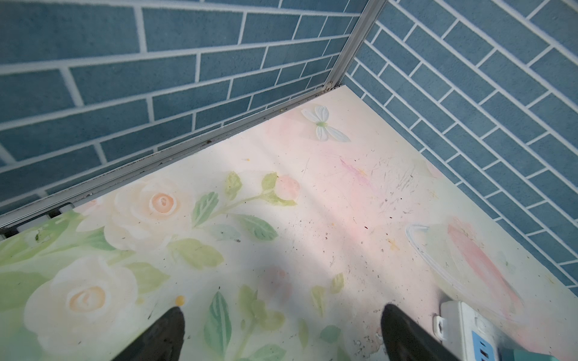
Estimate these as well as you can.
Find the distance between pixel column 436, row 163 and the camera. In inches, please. About 22 inches
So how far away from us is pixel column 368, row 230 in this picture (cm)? About 33 centimetres
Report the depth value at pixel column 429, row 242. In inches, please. About 15 inches
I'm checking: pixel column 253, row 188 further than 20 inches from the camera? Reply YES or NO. NO
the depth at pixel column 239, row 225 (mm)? About 252 millimetres
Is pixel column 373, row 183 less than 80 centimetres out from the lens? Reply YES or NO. YES
